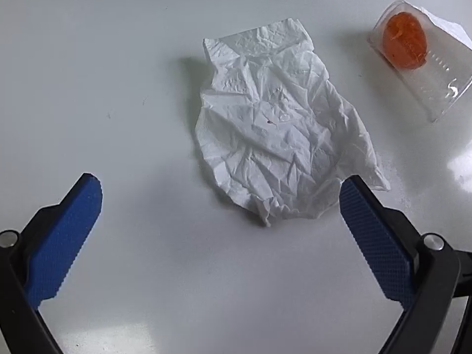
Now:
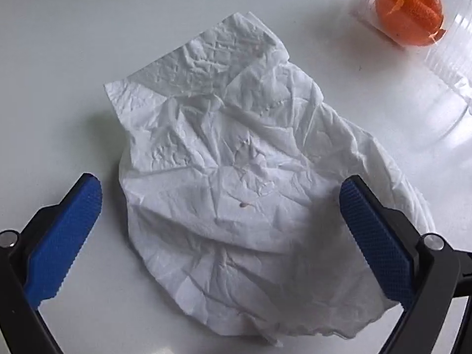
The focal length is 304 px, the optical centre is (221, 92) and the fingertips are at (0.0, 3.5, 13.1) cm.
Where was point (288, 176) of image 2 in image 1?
[298, 116]
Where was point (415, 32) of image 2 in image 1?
[404, 58]
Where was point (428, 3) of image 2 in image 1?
[417, 41]
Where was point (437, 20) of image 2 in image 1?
[421, 54]
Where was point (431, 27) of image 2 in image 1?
[414, 56]
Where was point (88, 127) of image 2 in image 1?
[181, 64]
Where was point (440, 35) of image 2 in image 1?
[421, 64]
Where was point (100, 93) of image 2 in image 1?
[195, 44]
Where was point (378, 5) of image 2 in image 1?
[384, 36]
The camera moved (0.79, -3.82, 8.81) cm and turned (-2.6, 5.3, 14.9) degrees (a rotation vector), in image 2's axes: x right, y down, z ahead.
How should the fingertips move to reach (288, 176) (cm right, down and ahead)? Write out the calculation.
Same point in image 1: (298, 116)
Lens distortion: small
Corrected for the turn = (298, 116) rotated by (2.6, -5.3, -14.9) degrees = (271, 85)
Shift in y = 85 − 176 = -91 px
Pixels from centre = 85 − 92 = -7 px
Depth = (focal length × move down − pixels from centre × move ahead) / shift = (304 × (-3.82) − (-7) × 8.81) / (-91) = (-1161.28 − (-61.67)) / (-91) = -1099.61 / (-91) = 12.1 cm
Right of the camera ≈ 2.8 cm
Down from the camera ≈ 3.5 cm
Offset = (right, down, depth) − fingertips = (2.8, 3.5, 12.1) − (0.0, 3.5, 13.1) = (2.8, 0.0, -1.0) cm
Is that point where the fingertips would close? maybe
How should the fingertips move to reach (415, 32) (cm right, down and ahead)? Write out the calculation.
Same point in image 1: (404, 58)
Lens distortion: large, but it mostly cancels out here
Corrected for the turn = (404, 58) rotated by (2.6, -5.3, -14.9) degrees = (354, 5)
Shift in x = 354 − 415 = -61 px
Pixels from centre = 354 − 221 = 133 px
Depth = (focal length × move right − pixels from centre × move ahead) / shift = (304 × 0.79 − 133 × 8.81) / (-61) = (240.16 − 1171.73) / (-61) = -931.57 / (-61) = 15.3 cm
Right of the camera ≈ 11.7 cm
Down from the camera ≈ -3.6 cm
Offset = (right, down, depth) − fingertips = (11.7, -3.6, 15.3) − (0.0, 3.5, 13.1) = (11.7, -7.1, 2.2) cm
Is that point where the fingertips would close? no
